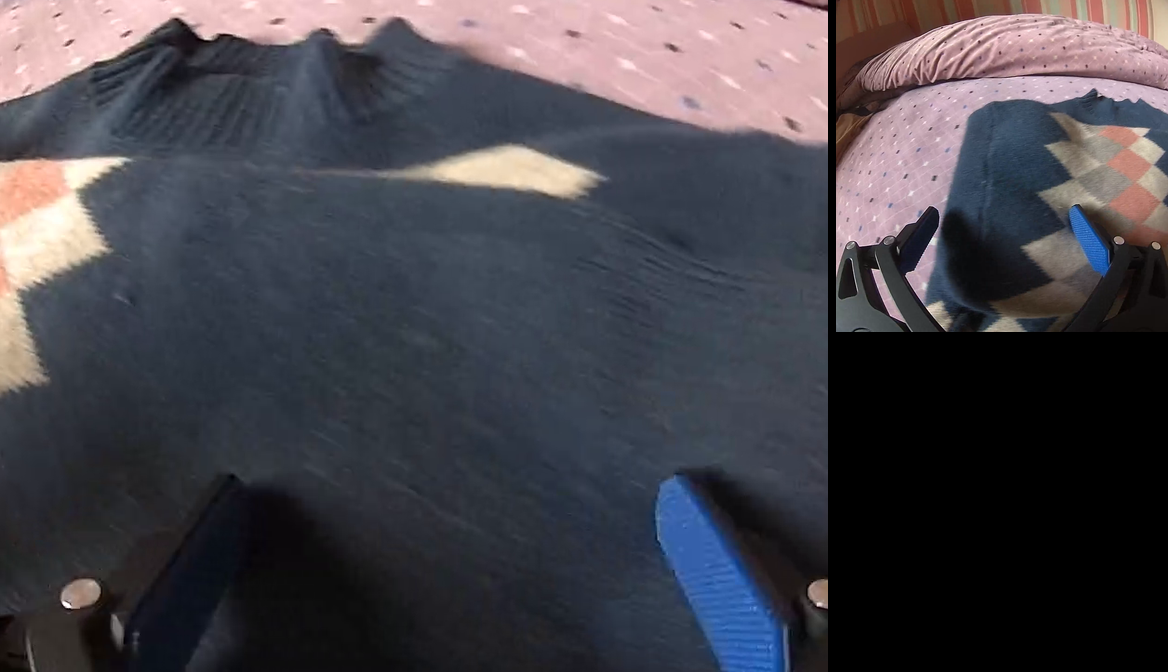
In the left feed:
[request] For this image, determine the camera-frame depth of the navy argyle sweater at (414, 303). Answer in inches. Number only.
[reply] 5.0
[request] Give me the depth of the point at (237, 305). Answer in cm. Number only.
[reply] 13.4
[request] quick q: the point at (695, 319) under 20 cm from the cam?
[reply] yes
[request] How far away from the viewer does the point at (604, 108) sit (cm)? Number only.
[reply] 19.3
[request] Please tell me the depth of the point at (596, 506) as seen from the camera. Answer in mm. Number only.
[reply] 104
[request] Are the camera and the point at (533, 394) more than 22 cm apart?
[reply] no
